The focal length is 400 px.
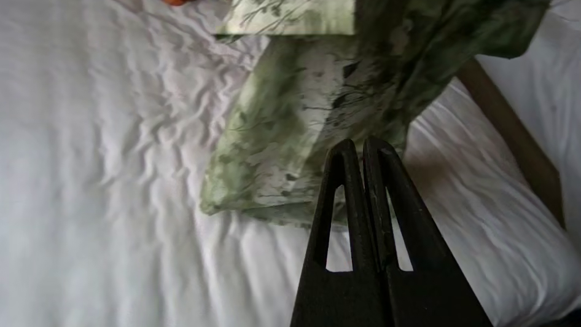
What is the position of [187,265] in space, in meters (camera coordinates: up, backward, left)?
(-0.157, -0.619, 0.158)

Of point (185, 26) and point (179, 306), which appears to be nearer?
point (179, 306)

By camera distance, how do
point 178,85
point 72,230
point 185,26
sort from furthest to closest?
point 185,26, point 178,85, point 72,230

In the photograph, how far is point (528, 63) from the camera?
1.48 meters

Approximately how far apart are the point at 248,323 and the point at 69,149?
16.36 inches

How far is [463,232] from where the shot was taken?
0.78m

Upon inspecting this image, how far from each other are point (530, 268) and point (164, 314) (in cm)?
70.5

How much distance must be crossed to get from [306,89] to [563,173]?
1335mm

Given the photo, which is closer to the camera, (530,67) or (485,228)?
(485,228)

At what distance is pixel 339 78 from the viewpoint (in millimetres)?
381

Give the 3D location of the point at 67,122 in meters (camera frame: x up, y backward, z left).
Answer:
(0.072, -0.721, 0.388)

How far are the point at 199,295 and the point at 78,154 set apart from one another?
0.32 meters

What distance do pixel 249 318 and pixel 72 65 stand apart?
592 millimetres

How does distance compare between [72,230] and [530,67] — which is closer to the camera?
[72,230]

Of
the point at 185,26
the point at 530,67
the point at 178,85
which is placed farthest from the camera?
the point at 530,67

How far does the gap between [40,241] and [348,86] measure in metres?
0.49

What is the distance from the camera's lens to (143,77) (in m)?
0.83

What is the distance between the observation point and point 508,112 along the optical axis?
1.55 metres

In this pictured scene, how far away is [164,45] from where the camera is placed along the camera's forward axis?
0.90 m

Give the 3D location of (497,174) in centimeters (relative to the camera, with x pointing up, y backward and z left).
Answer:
(-2.7, -90.4, -49.8)

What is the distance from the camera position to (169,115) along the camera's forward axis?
2.586 feet

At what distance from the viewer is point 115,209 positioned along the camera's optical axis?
2.120 feet

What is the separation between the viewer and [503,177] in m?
0.91
